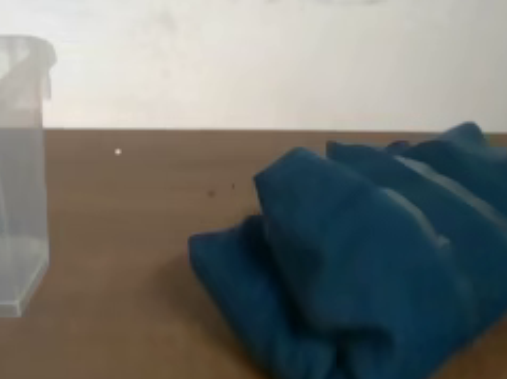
How wide does the hand have to open to take the blue garment @ (405, 235) (centimeters)? No need to be exact. Leave out the unit.

11

Camera-to-blue garment @ (405, 235) range (centimeters)? No need to be exact. Leave out the unit.

30

